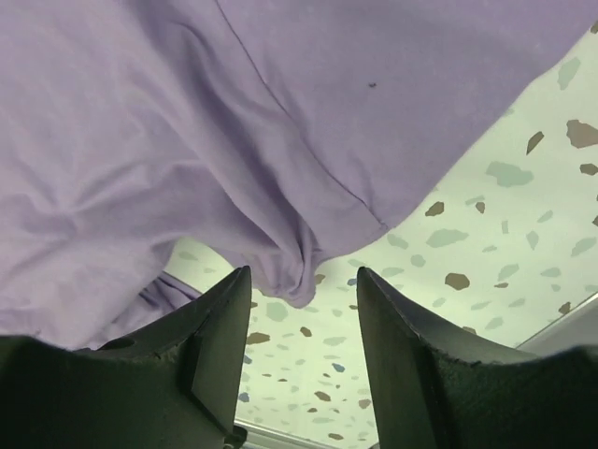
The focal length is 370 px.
Could you tell me how far apart the surface at column 265, row 119 and the surface at column 466, row 282 really are?
A: 3.8cm
B: 17.3cm
C: 8.1cm
D: 37.1cm
B
Which of the surface at column 78, row 145 and the surface at column 309, row 372 is at the front, depth-wise?
A: the surface at column 78, row 145
B: the surface at column 309, row 372
A
Measure how much further back the surface at column 307, row 253 is relative to the surface at column 265, row 134.
A: 8.8cm
B: 4.0cm
C: 0.8cm
D: 1.8cm
B
